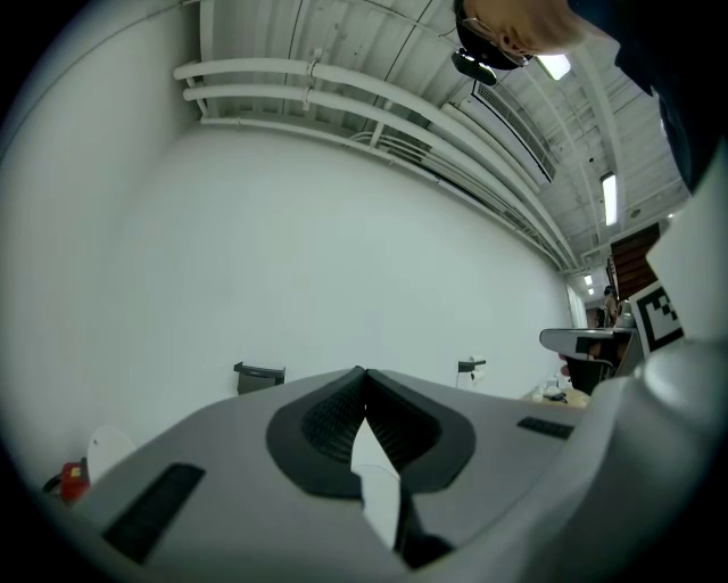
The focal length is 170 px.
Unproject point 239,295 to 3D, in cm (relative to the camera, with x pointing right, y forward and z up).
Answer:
(-51.8, 62.4, -3.0)

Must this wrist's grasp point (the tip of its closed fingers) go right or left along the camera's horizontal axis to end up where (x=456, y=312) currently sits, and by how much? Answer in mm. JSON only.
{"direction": "right", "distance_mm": 590}

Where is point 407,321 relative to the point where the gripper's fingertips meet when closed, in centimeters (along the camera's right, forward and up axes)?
(22.5, 75.1, -12.0)

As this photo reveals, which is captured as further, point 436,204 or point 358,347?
point 436,204

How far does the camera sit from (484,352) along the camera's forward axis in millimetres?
1010

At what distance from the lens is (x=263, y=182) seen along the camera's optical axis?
78.6 centimetres

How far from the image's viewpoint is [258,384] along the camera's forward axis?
0.48 metres

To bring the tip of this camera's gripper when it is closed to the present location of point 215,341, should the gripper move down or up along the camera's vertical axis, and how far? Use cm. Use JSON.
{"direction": "down", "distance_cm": 15.9}

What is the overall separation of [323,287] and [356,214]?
47.4 cm

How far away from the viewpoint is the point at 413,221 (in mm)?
1078

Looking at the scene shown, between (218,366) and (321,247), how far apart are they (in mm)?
688

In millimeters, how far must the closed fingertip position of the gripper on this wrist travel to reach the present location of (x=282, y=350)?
651

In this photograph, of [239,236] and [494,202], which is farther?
[494,202]

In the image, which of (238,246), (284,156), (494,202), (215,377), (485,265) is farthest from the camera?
(494,202)

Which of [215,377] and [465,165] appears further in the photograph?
[465,165]

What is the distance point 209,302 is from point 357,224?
81.2cm

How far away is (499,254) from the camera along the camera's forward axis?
1.43 meters

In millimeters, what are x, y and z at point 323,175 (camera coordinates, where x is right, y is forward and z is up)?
(-243, 931, 697)

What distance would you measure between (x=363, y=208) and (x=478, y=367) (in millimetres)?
1181

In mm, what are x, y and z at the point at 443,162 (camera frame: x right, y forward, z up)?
(658, 1139, 1038)

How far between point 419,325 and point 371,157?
1.26m

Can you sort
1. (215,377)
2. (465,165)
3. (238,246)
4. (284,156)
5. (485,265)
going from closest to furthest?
(215,377)
(238,246)
(284,156)
(465,165)
(485,265)

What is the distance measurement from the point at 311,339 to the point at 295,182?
85.9 cm

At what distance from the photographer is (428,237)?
1.09 meters

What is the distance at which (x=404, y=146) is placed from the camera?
3.504 feet

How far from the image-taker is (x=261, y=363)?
0.59 m

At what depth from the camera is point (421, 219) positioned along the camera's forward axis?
3.656 ft
